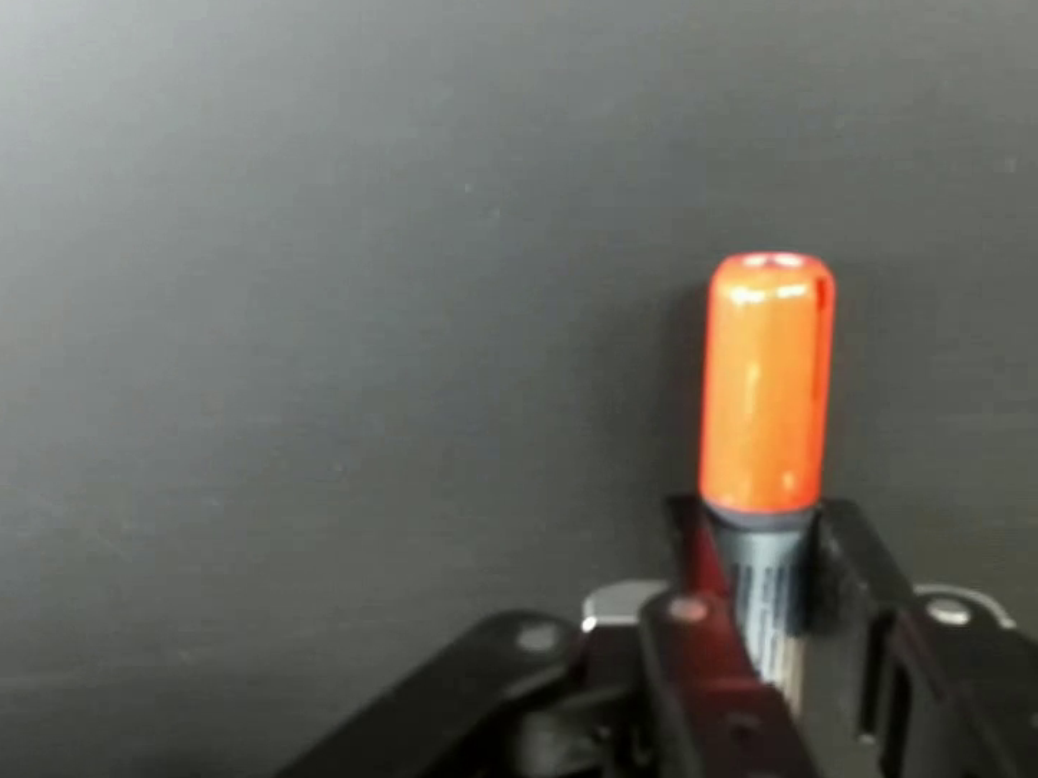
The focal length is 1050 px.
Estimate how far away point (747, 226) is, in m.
0.169
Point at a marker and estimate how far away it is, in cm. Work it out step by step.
Pixel: (770, 287)
Edge pixels: (699, 471), (821, 480)
Apparent size = √((821 - 699)² + (480 - 471)²) = 122 px
Real size ≈ 1.8 cm
Distance from the camera = focal length · real size / apparent size = 1050 · 1.8 / 122 = 15.5 cm
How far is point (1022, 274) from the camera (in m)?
0.174
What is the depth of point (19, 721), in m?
0.198
